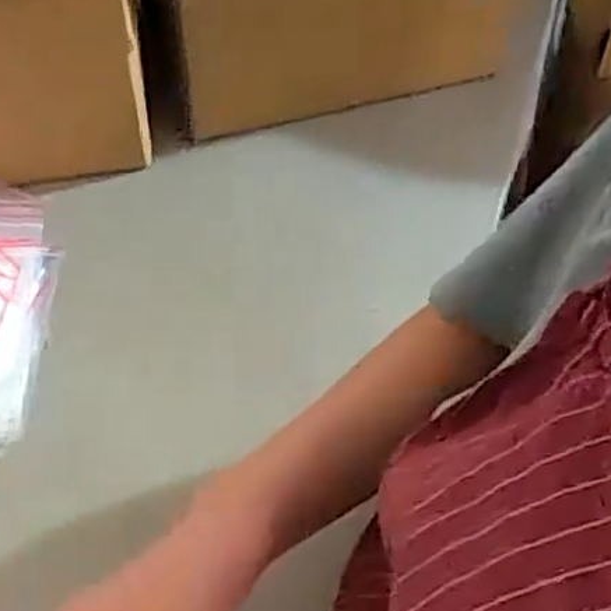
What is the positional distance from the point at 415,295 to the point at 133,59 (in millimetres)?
291

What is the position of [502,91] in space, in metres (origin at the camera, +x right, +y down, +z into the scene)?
(0.191, -0.209, 0.829)

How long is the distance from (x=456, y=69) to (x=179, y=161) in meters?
0.277

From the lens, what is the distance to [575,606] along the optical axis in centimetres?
23.1

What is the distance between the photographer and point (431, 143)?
0.851m

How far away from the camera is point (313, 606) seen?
1.676 feet

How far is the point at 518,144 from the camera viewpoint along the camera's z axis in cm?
86.8

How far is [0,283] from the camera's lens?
2.112ft

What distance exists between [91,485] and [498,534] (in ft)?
1.258

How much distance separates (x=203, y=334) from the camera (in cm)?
66.6

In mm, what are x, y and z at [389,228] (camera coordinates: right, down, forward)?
(70, -65, 715)

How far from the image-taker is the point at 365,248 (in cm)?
70.7

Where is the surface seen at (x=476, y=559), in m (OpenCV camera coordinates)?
(0.053, 0.079, 0.263)

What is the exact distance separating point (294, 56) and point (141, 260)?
0.224m

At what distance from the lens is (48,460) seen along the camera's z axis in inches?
22.76

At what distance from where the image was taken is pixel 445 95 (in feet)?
2.683
